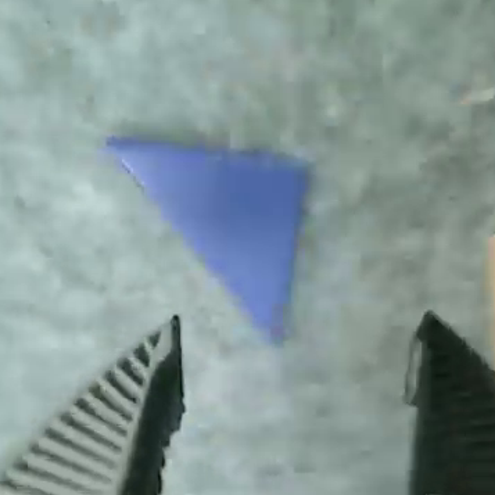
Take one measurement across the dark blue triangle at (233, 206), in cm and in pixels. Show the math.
True size ≈ 3.4 cm
Opposite edges: (188, 244), (291, 158)
Apparent size = √((291 − 188)² + (244 − 158)²) = 134 px
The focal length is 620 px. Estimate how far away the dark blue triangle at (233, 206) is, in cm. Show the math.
Distance = focal length × true size ÷ apparent size = 620 × 3.4 ÷ 134 = 15.7 cm
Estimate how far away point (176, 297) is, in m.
0.17
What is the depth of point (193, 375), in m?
0.17
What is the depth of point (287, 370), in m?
0.17
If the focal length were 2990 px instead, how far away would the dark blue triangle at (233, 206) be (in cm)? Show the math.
Distance = focal length × true size ÷ apparent size = 2990 × 3.4 ÷ 134 = 75.9 cm
